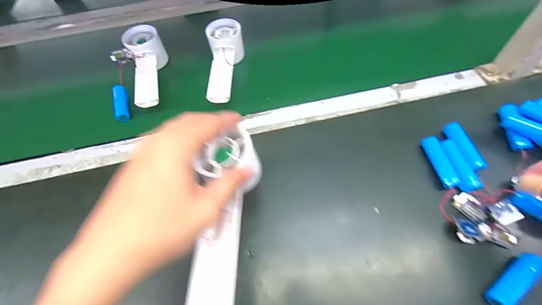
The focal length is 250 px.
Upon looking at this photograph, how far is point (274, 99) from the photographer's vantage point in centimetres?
103.3

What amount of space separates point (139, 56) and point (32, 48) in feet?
3.432

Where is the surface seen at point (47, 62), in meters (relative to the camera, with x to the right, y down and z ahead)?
(-0.983, -0.395, 1.098)

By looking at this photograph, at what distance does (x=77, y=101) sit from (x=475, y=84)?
115.4 centimetres

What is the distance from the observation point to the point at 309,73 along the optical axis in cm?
101.6

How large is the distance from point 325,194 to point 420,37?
668mm

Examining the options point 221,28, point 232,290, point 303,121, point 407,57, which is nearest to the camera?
point 232,290

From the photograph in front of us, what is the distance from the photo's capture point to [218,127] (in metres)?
0.201

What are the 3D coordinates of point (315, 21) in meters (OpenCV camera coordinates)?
(0.171, -0.501, 0.957)

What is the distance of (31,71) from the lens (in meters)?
1.058

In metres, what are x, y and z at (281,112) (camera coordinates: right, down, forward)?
(0.017, -0.062, 0.386)

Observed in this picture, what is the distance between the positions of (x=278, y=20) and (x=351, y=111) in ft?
2.392

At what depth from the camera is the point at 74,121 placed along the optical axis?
0.905 metres

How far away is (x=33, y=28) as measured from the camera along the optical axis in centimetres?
52.9

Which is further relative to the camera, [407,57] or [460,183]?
[407,57]

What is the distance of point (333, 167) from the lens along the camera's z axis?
1.752ft

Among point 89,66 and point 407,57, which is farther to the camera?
point 89,66

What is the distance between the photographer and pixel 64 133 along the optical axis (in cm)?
87.6

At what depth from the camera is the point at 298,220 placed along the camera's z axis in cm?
52.6

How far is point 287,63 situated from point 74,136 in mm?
846

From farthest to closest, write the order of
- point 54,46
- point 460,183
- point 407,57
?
point 54,46, point 407,57, point 460,183

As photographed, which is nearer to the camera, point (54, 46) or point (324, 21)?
point (324, 21)

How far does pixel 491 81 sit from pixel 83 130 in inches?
46.64
